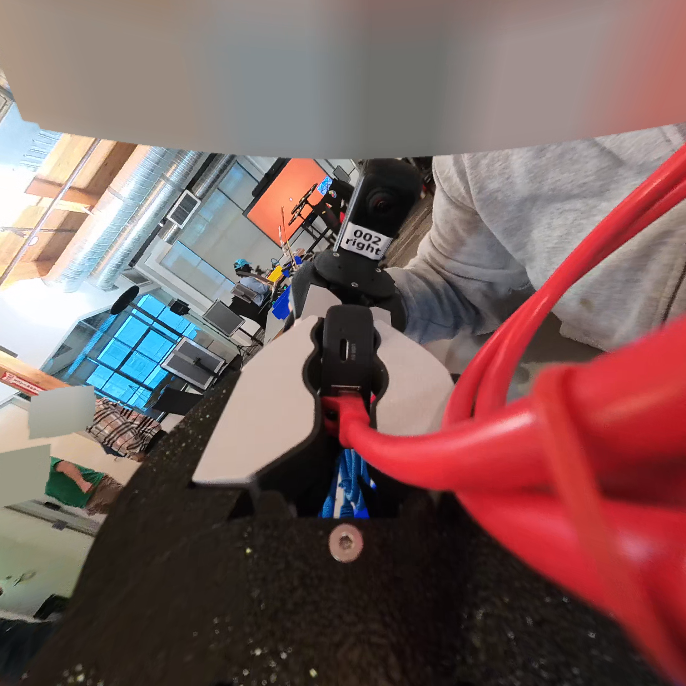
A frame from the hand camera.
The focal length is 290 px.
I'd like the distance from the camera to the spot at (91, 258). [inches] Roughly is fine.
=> 159 in
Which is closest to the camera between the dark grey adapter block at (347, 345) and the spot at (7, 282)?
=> the dark grey adapter block at (347, 345)
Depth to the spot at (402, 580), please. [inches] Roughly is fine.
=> 2 in
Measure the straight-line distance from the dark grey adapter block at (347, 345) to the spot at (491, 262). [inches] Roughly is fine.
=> 12 in
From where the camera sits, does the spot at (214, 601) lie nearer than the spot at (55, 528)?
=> yes
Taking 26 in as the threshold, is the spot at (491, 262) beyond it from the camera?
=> no
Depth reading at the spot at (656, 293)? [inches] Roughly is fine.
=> 7 in
